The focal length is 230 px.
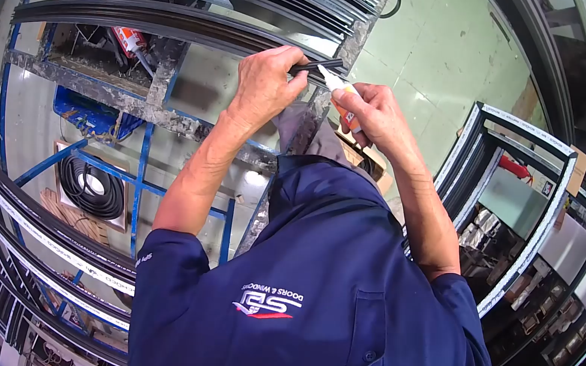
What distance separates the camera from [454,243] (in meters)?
0.30

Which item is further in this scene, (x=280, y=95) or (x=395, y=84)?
(x=395, y=84)

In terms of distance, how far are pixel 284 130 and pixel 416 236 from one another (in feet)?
1.73

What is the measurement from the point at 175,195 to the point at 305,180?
0.25m

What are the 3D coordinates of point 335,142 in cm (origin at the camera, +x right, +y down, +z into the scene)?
(11.3, -10.5, 59.8)

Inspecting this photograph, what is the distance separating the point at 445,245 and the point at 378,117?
8.94 inches

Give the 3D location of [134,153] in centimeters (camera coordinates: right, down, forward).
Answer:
(-98.6, -17.5, 118.0)

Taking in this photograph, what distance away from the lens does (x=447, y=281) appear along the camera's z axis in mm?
267

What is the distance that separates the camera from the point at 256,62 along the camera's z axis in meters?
0.26

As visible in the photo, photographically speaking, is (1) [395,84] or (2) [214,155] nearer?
(2) [214,155]

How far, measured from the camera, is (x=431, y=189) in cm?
28.4

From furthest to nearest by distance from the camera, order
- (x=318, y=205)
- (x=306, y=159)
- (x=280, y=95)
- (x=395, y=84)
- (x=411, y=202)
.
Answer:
(x=395, y=84), (x=306, y=159), (x=318, y=205), (x=411, y=202), (x=280, y=95)

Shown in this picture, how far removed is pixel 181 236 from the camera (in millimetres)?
305

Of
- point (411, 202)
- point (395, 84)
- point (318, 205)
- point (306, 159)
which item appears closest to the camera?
point (411, 202)

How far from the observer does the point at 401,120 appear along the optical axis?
0.26 m

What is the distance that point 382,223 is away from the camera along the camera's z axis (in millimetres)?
342

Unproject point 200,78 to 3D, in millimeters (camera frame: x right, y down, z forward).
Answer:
(-509, -567, 1103)

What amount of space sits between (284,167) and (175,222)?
0.28m

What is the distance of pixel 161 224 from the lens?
293 mm

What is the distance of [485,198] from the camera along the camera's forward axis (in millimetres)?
1717

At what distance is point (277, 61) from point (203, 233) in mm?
1530

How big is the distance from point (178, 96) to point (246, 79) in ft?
3.82
